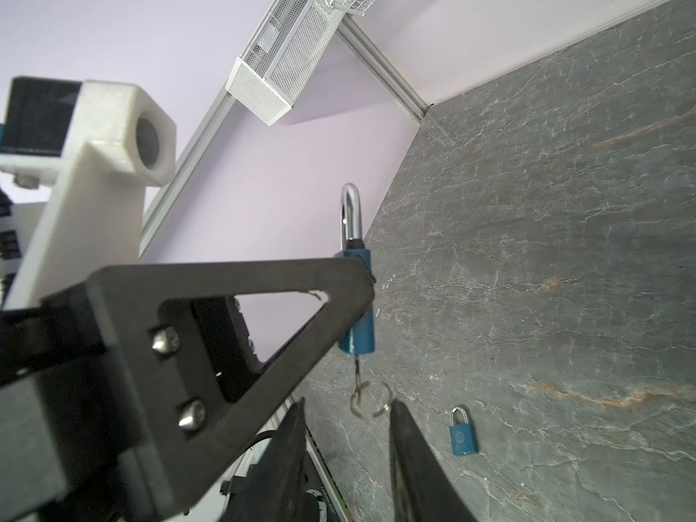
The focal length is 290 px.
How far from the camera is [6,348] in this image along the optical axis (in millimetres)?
70

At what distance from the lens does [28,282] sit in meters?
0.09

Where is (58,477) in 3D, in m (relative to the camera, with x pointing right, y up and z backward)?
(-0.065, -0.045, -0.067)

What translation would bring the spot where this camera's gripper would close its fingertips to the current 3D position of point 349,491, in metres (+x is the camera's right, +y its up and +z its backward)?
(0.004, -0.243, -0.308)

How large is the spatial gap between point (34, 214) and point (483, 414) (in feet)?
1.21

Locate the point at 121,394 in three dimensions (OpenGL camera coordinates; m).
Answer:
(-0.060, -0.033, -0.079)

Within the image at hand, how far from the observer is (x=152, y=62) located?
51.3 cm

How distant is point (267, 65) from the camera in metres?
0.45

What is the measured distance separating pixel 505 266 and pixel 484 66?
0.42 meters

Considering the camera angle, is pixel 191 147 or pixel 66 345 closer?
pixel 66 345

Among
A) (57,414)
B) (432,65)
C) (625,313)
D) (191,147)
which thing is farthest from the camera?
(432,65)

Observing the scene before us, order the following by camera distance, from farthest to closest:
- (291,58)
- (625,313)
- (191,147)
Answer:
1. (191,147)
2. (291,58)
3. (625,313)

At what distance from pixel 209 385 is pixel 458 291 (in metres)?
0.37

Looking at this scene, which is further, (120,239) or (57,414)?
(120,239)

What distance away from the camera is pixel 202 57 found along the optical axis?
1.790 ft

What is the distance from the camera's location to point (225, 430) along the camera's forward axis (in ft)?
0.28

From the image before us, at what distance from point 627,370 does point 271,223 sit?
0.59 m

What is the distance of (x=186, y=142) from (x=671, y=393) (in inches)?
27.80

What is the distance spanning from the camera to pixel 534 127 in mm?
426

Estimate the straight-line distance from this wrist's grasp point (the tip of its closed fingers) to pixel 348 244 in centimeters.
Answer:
5.5

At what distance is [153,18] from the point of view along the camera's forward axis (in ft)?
1.66

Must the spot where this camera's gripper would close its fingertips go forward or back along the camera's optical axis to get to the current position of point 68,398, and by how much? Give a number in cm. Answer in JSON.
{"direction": "back", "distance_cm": 2.3}

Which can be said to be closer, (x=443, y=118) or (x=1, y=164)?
(x=1, y=164)

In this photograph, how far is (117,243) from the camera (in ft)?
0.40

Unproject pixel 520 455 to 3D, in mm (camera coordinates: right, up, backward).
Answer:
(156, -165, -273)

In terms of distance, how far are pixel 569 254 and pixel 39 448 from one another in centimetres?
39.4

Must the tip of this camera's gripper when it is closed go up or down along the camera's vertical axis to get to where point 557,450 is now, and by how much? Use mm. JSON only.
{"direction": "down", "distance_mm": 102}
